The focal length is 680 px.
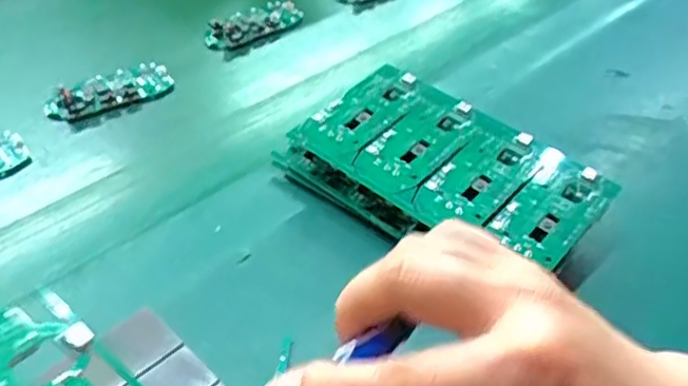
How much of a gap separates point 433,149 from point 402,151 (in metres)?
0.021

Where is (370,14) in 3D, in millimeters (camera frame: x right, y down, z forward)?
(26, -176, 670)

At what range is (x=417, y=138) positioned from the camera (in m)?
0.456

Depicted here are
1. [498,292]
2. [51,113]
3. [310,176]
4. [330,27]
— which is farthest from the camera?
[330,27]

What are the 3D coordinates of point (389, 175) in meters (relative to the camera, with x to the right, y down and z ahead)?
(0.029, -0.011, 0.430)

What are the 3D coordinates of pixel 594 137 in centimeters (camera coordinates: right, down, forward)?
(19.2, -4.2, 52.1)

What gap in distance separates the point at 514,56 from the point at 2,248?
1.439ft

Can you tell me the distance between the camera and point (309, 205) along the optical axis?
449 millimetres

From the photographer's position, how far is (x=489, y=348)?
0.199m

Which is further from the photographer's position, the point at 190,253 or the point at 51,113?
the point at 51,113

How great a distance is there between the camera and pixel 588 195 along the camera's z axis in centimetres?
43.1

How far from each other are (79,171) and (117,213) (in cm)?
6.2

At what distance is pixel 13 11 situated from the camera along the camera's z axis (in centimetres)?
66.0

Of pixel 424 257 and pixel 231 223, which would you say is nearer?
pixel 424 257

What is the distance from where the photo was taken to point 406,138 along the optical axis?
45.5 cm

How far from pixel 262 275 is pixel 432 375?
8.81 inches

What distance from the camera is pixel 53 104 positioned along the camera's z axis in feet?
1.689

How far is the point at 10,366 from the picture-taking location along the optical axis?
229mm

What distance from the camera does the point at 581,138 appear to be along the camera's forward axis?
0.511 metres

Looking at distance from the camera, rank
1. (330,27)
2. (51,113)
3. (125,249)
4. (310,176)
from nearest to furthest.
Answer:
(125,249)
(310,176)
(51,113)
(330,27)

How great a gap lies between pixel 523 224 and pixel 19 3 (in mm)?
531

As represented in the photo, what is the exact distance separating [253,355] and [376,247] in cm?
10.5

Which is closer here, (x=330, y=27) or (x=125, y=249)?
(x=125, y=249)
